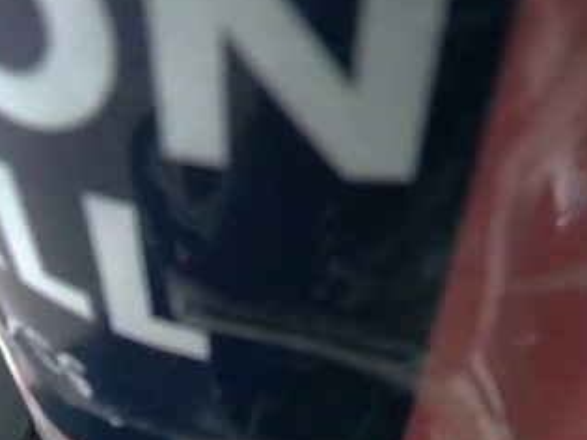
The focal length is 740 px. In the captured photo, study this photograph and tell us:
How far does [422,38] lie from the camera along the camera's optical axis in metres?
0.036

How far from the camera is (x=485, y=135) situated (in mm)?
39

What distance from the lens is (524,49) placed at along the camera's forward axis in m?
0.036

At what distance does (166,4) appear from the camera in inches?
1.36

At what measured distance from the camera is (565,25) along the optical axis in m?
0.036

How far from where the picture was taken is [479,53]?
1.42 inches

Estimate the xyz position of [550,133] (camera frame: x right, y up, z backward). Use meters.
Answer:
(0.013, 0.004, -0.039)

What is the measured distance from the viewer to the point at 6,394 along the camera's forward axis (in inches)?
2.69

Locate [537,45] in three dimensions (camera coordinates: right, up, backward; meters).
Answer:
(0.012, 0.008, -0.036)

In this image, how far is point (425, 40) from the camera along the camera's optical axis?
0.036m

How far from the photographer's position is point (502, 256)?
0.043 metres

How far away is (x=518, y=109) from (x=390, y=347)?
0.017 m

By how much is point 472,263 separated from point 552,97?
0.42 inches

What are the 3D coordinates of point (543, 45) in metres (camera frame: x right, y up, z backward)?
(0.012, 0.008, -0.036)
